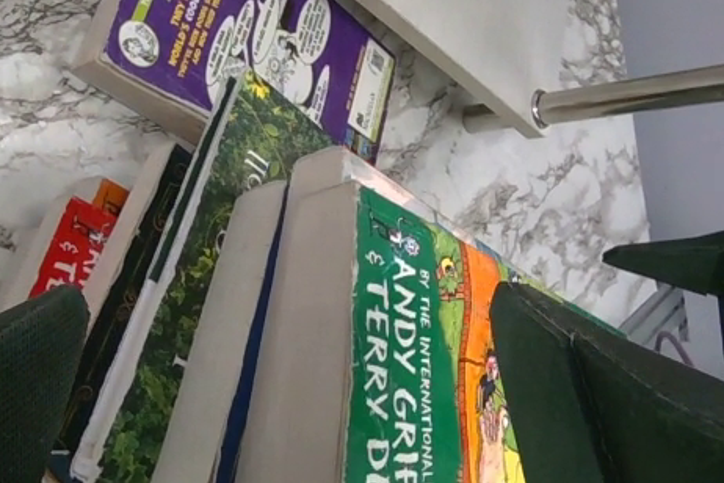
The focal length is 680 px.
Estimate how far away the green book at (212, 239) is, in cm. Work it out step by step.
Actual size ≈ 15.1 cm
Edge pixels: (83, 480), (288, 100)
Size in pixels = √((288 - 83)² + (480 - 100)²) = 432 px
Depth = focal length · actual size / size in pixels = 680 · 15.1 / 432 = 23.8 cm
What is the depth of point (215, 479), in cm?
18.8
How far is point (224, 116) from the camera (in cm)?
25.0
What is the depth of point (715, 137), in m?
0.804
